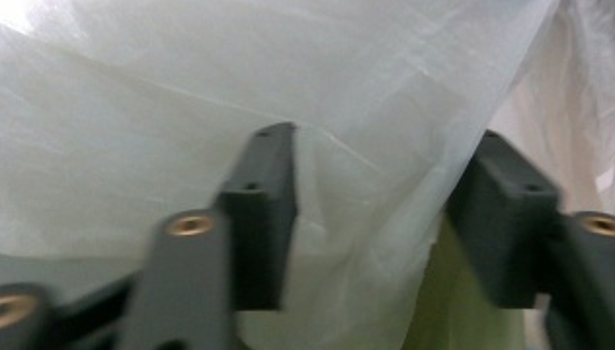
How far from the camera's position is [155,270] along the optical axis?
0.064m

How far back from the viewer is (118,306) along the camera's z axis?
2.83 inches

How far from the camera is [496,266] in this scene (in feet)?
0.254

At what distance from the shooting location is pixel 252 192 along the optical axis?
0.253 feet

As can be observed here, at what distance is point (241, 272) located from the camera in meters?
0.082

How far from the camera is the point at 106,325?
0.225 feet

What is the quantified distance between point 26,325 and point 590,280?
0.246 feet

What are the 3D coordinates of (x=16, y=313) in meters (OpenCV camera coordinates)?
(-0.038, 0.018, 0.059)

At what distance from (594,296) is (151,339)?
5.8 centimetres

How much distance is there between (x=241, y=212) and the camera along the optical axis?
0.257 feet

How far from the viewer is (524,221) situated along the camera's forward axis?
0.233 feet

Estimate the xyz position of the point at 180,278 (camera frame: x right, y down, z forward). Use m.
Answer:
(-0.018, 0.015, 0.063)

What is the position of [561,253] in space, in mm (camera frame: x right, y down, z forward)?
(42, 13, 65)

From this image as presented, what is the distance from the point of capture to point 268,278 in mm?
82
